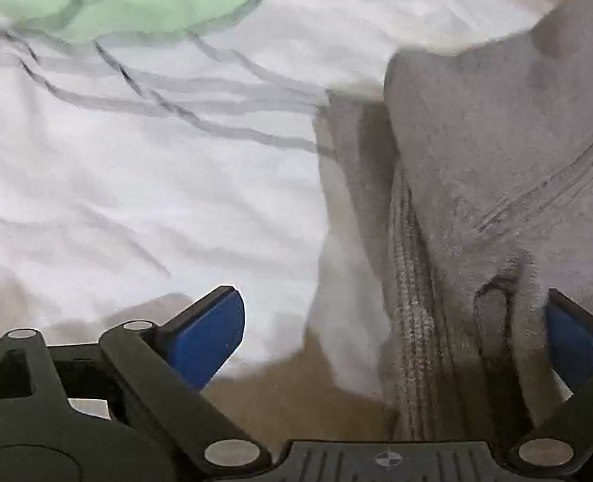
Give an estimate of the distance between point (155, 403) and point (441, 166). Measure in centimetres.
12.5 cm
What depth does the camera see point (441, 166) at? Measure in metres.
0.169 m
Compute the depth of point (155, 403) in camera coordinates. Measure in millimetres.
78 mm
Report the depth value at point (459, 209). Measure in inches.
6.2 in
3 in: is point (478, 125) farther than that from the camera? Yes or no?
yes
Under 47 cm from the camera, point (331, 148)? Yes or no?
yes
